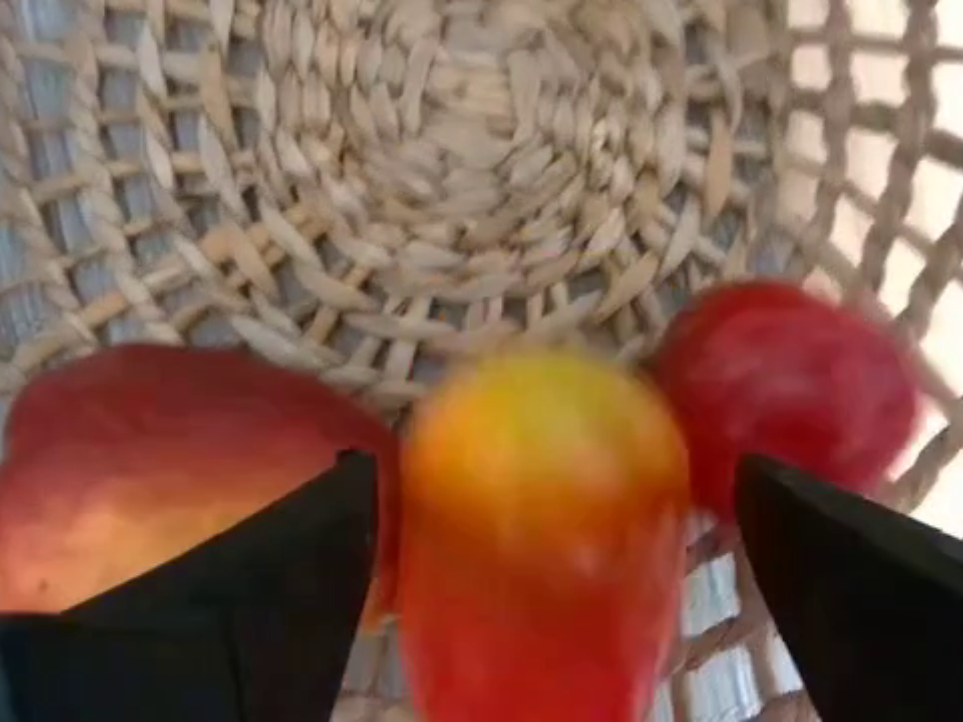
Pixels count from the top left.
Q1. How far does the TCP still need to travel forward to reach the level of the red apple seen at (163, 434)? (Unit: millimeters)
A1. 12 millimeters

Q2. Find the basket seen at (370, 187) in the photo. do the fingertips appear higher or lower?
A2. Lower

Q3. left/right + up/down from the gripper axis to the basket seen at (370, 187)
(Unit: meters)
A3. 0.048 meters left, 0.039 meters up

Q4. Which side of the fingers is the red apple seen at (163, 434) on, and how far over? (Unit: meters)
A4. 0.074 meters left

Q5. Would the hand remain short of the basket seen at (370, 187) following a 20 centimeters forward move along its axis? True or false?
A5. False

